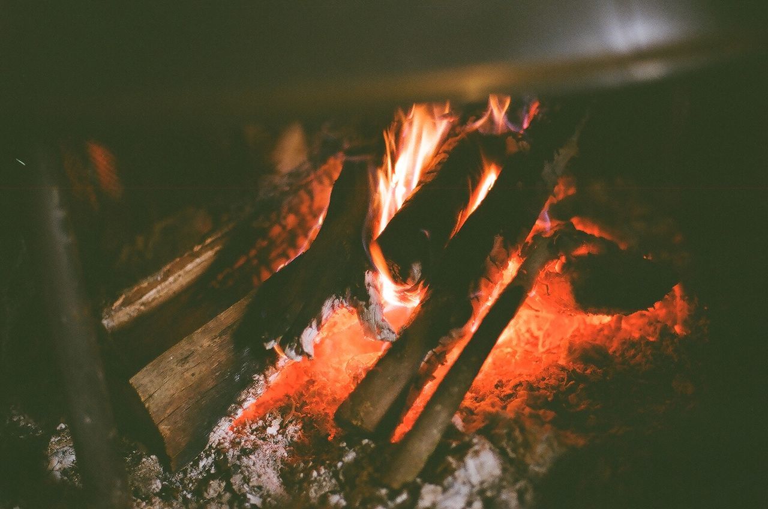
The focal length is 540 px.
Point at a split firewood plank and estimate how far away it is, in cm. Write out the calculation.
Location: (260, 317)
Edge pixels: (158, 430), (370, 170)
Span in the image = sqrt((370 - 158)^2 + (430 - 170)^2) = 335 px
Physical span: about 26.6 cm
Distance = focal length * physical span / span in the image = 540 * 26.6 / 335 = 42.9 cm
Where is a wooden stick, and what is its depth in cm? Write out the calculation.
Location: (463, 372)
Edge pixels: (389, 485), (548, 240)
Span in the image = sqrt((548 - 389)^2 + (485 - 240)^2) = 292 px
Physical span: about 22.4 cm
Distance = focal length * physical span / span in the image = 540 * 22.4 / 292 = 41.4 cm
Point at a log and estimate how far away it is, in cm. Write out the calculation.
Location: (467, 268)
Edge pixels: (356, 427), (580, 107)
Span in the image = sqrt((580 - 356)^2 + (427 - 107)^2) = 391 px
Physical span: about 31.9 cm
Distance = focal length * physical span / span in the image = 540 * 31.9 / 391 = 44.1 cm
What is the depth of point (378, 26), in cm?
34.6
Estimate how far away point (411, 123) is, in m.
0.507
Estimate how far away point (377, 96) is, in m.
0.351
